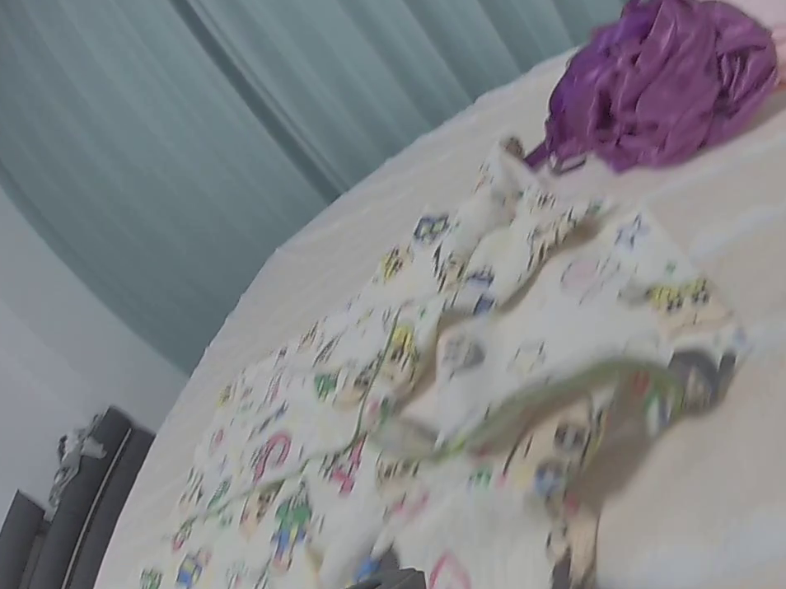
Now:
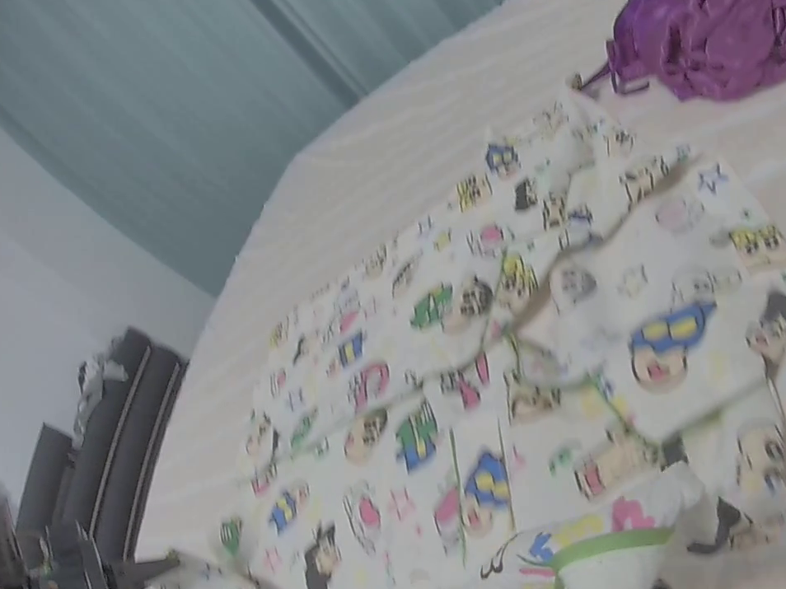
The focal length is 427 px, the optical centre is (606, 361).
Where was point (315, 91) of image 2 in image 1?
[297, 186]
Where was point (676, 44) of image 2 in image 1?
[606, 107]
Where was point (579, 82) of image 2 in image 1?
[516, 149]
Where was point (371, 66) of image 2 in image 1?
[353, 160]
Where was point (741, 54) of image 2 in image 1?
[677, 108]
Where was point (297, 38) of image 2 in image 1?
[282, 130]
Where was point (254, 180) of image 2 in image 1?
[240, 269]
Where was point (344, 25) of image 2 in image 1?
[328, 118]
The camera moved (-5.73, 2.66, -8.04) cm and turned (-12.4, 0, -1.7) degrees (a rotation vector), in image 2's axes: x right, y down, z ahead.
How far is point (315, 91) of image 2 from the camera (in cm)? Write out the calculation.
Match in image 1: (297, 186)
Lens distortion: too large to triangulate
Depth ≈ 125.8 cm
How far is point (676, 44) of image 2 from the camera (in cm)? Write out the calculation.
Match in image 1: (606, 107)
Lens distortion: too large to triangulate
Depth ≈ 34.8 cm
